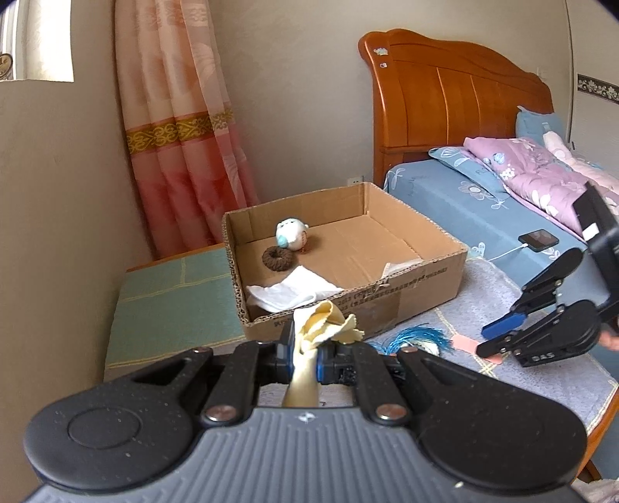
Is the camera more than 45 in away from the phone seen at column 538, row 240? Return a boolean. false
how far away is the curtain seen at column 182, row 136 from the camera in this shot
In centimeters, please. 63.4
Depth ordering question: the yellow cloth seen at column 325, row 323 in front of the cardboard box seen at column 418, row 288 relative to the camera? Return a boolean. true
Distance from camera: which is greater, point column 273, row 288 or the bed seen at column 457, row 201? bed seen at column 457, row 201
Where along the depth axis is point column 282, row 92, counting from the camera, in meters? 1.023
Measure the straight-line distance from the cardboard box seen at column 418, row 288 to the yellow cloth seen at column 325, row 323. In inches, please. 7.8
